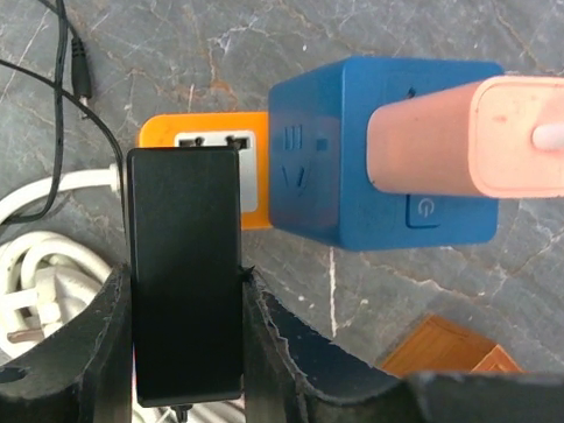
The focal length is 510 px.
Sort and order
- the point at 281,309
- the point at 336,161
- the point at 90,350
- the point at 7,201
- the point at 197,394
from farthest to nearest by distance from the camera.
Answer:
the point at 7,201
the point at 336,161
the point at 197,394
the point at 281,309
the point at 90,350

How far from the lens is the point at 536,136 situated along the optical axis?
124 mm

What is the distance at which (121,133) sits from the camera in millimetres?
221

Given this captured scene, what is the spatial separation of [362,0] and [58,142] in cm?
15.9

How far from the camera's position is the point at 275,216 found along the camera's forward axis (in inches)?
8.07

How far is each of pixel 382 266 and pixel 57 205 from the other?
0.165 m

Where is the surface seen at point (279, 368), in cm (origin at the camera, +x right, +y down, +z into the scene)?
(-0.1, 2.4, 7.8)

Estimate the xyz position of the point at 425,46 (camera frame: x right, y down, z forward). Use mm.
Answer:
(70, -82, 267)

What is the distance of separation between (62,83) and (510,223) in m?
0.242

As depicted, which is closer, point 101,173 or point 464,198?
point 464,198

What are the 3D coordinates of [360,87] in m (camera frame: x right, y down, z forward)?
(0.022, -0.036, 0.156)

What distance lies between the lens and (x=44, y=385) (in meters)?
0.063

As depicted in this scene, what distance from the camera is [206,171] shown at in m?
0.129

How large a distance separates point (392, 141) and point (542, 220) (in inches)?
7.54

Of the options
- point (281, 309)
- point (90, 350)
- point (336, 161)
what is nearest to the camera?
point (90, 350)

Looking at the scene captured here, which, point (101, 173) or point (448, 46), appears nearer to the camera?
point (101, 173)

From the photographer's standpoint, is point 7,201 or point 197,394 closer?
point 197,394

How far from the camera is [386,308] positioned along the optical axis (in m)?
0.274

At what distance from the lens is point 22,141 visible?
0.207m

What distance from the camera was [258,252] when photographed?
0.248 metres

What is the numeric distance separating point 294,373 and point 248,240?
0.172 meters

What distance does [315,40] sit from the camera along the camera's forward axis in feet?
0.813
